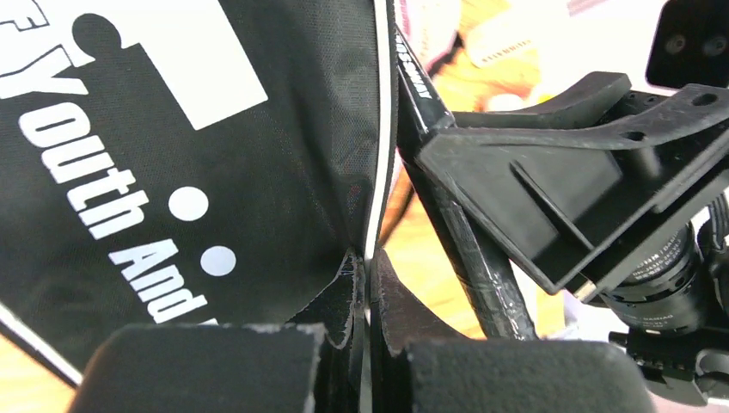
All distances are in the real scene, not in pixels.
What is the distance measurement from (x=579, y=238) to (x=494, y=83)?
65.2 centimetres

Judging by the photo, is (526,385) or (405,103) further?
(405,103)

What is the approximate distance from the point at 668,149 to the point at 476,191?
7.9cm

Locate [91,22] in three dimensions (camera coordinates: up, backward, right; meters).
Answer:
(0.054, -0.105, -0.080)

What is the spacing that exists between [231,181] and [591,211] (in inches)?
5.54

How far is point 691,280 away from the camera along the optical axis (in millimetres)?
186

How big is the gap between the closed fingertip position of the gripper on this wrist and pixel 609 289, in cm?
10.3

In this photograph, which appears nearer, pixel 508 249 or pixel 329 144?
pixel 329 144

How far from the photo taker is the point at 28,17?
0.334ft

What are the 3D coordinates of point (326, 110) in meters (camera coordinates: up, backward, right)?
(0.033, -0.123, -0.015)

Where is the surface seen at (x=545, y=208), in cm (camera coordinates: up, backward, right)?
(0.1, -14.6, 6.9)

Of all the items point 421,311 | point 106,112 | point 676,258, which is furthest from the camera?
point 676,258

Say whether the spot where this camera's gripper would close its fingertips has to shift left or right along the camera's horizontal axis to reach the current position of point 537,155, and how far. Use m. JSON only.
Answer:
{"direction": "right", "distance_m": 0.063}

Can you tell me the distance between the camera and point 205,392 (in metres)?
0.030

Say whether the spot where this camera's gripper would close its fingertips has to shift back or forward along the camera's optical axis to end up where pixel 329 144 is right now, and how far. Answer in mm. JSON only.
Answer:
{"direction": "back", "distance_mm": 23}

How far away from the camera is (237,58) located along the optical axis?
119mm

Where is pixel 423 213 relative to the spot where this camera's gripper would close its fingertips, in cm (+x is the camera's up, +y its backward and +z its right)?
(1.2, -41.4, 8.0)

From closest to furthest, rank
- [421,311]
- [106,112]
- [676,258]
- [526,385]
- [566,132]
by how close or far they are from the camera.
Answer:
[526,385], [421,311], [106,112], [566,132], [676,258]

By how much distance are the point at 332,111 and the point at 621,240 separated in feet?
0.425

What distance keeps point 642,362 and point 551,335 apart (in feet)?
2.043

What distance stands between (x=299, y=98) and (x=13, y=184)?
8.8cm

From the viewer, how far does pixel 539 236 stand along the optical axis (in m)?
0.152

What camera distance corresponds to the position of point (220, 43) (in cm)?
11.7

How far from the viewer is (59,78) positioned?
106 millimetres

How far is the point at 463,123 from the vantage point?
0.158 meters

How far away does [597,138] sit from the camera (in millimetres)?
137
